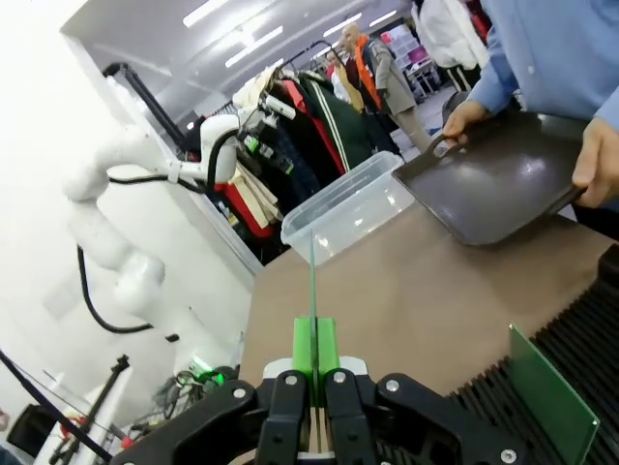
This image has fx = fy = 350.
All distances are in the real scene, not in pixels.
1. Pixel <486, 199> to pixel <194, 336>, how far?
about 0.805m
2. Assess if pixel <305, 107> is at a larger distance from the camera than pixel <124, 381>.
yes
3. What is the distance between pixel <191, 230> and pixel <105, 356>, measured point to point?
about 1.189m
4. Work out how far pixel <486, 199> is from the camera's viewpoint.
about 0.449m
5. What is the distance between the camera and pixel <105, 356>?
about 2.095m
